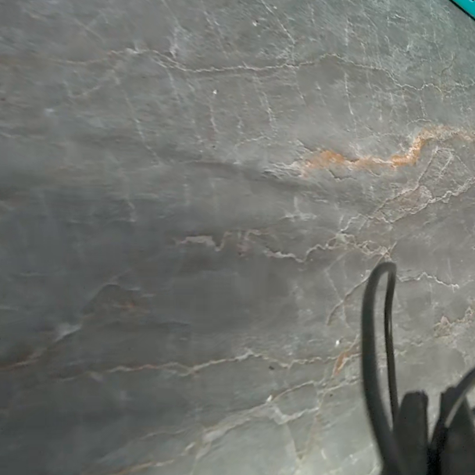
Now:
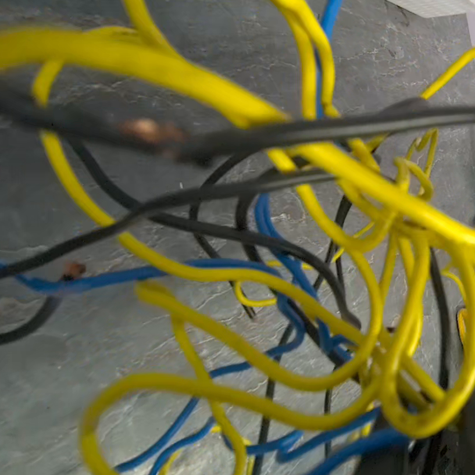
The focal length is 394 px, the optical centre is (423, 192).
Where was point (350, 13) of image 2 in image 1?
out of view
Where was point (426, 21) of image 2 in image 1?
out of view
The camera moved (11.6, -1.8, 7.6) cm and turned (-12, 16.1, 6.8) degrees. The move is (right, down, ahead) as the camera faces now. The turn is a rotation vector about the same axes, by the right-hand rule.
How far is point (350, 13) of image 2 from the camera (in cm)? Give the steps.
Same point in image 1: out of view, so can't triangulate
Depth ≈ 38.0 cm
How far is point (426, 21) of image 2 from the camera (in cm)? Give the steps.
Same point in image 1: out of view, so can't triangulate
Depth ≈ 52.3 cm
